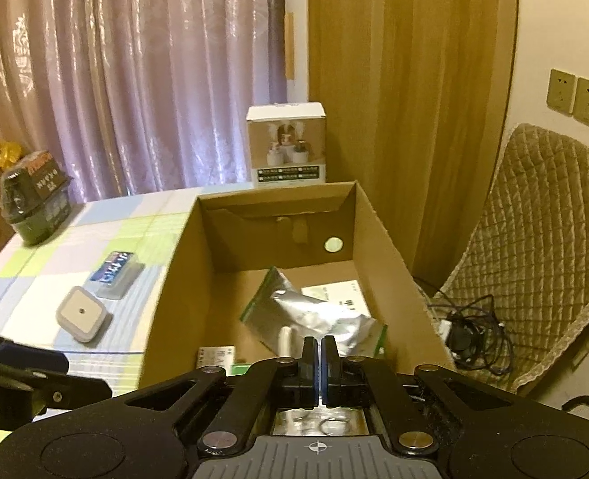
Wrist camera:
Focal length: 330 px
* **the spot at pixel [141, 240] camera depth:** 57.6 centimetres
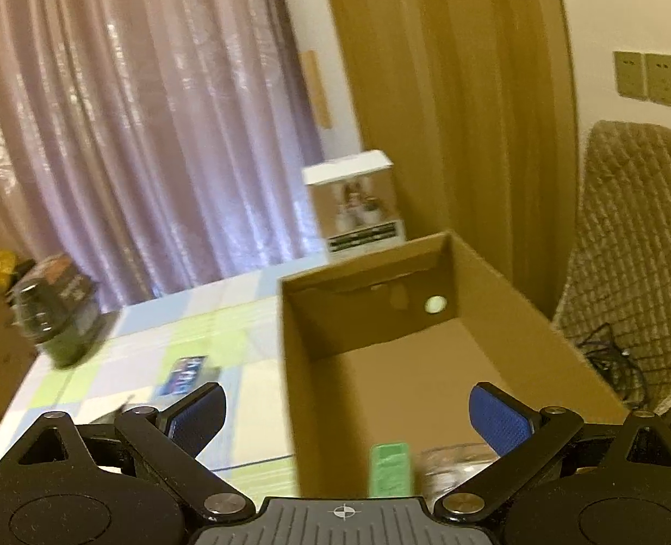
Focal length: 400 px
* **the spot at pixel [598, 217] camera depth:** 68.7 centimetres
